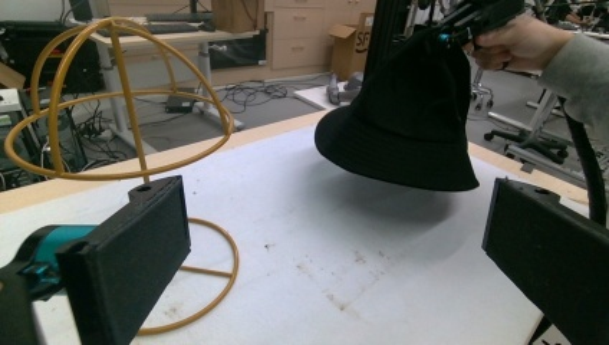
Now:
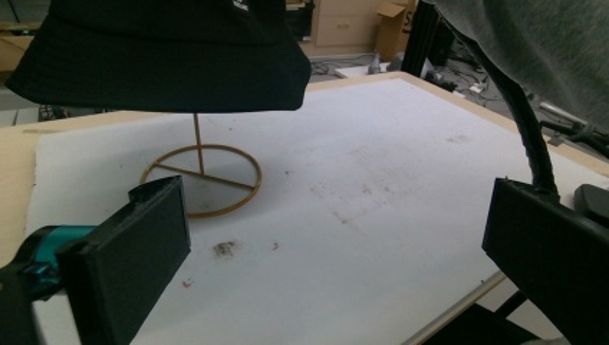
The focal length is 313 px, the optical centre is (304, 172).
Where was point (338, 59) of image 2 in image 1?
[295, 81]
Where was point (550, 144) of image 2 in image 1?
[524, 171]
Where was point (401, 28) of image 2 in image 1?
[354, 48]
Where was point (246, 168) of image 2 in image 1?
[219, 247]
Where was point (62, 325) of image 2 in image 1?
out of view
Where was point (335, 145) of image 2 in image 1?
[316, 202]
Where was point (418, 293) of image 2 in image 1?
out of view
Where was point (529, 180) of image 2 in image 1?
hidden
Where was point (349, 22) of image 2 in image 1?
[303, 44]
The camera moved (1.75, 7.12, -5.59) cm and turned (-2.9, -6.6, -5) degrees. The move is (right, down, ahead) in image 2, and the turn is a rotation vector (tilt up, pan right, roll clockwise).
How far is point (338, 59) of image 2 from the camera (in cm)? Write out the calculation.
In image 1: (295, 81)
Lens distortion: small
Without the rotation = (295, 81) rotated by (2.9, 6.6, 5) degrees = (340, 64)
Parallax in y = 64 − 59 = 5 px, too small to triangulate
Estimated depth ≈ 305.5 cm
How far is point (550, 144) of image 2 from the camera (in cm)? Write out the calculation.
In image 1: (524, 171)
Lens distortion: small
Without the rotation = (524, 171) rotated by (2.9, 6.6, 5) degrees = (583, 177)
Parallax in x = 583 − 550 = 33 px
Pixels from centre = 583 − 304 = 279 px
Depth = (focal length × move right − pixels from centre × move ahead) ÷ parallax = (313 × 1.75 − 279 × (-5.59)) ÷ 33 = (547.75 − (-1559.61)) ÷ 33 = 2107.36 ÷ 33 = 63.9 cm
